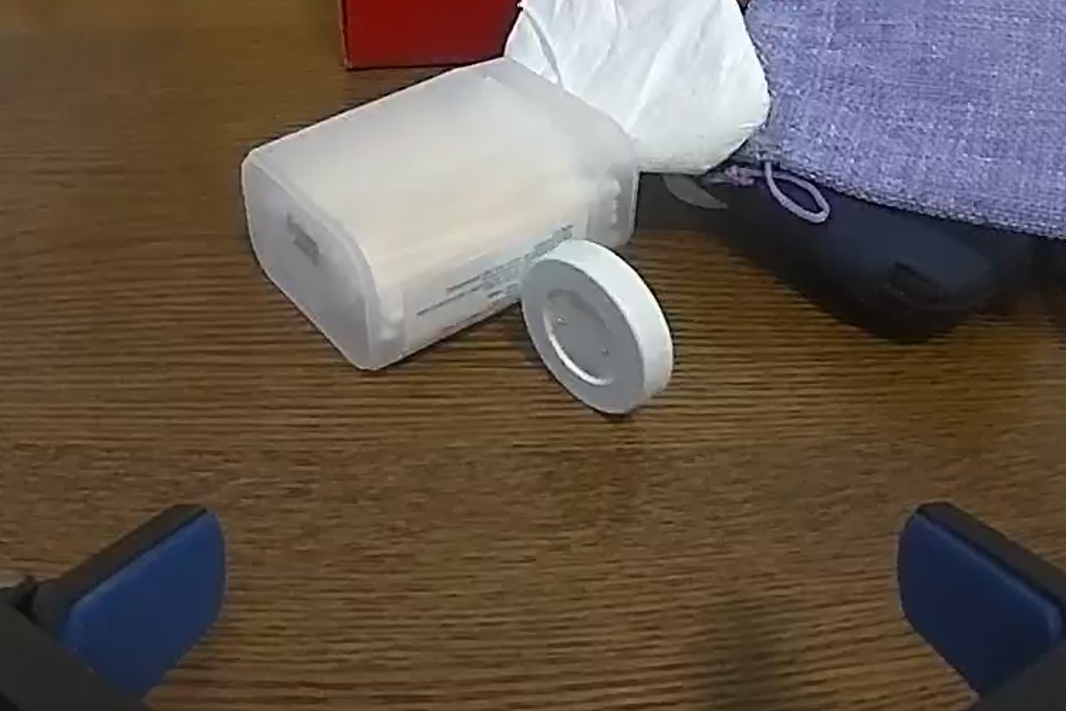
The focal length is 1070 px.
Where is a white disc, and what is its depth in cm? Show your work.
Pixel: (594, 330)
Edge pixels: (548, 254), (648, 403)
Size in the image = √((648 - 548)² + (403 - 254)²) = 179 px
Real size ≈ 3.9 cm
Depth = focal length × real size / size in the image = 1070 × 3.9 / 179 = 23.3 cm
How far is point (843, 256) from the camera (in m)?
0.27
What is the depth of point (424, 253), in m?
0.24
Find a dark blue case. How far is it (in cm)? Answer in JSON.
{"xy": [883, 263], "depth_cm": 26.4}
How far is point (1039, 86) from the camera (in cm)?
25.9
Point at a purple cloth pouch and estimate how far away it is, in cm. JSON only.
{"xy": [1009, 68], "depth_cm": 26.4}
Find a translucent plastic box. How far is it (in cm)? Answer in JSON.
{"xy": [412, 212], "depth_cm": 24.9}
